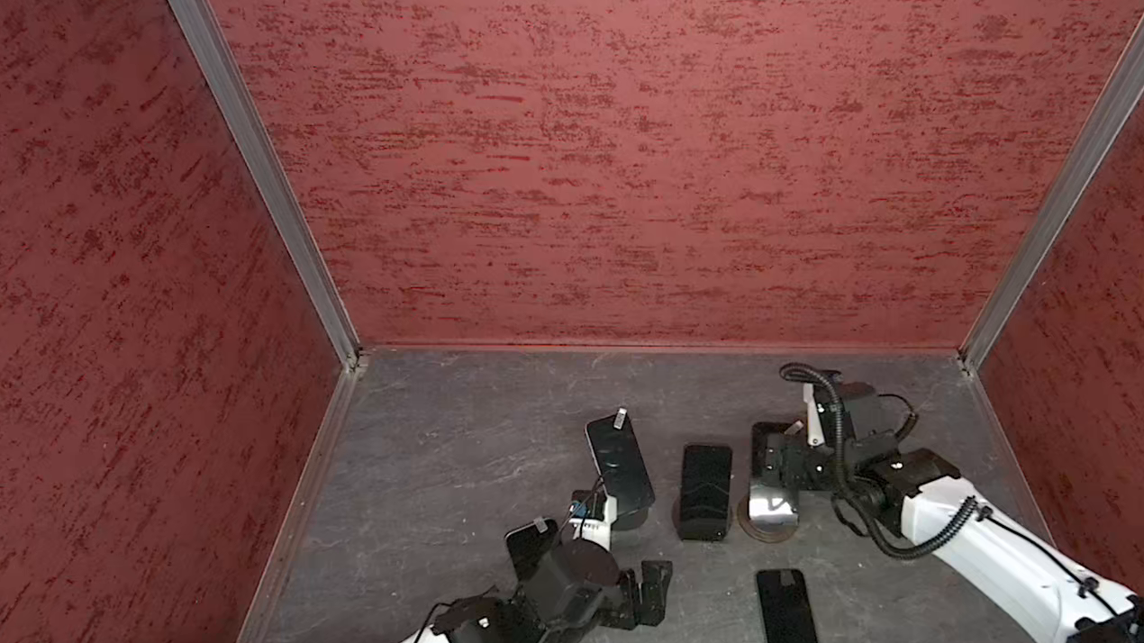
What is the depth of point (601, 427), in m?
0.962
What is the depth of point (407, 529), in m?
0.997
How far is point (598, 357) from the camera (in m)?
1.227
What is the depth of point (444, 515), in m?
1.012
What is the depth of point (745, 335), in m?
1.245
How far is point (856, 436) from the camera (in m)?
0.668
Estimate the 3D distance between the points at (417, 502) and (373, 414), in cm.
21.3
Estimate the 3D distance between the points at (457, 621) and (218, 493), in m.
0.524
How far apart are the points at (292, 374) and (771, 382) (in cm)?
82.6
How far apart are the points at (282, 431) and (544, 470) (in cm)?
42.2
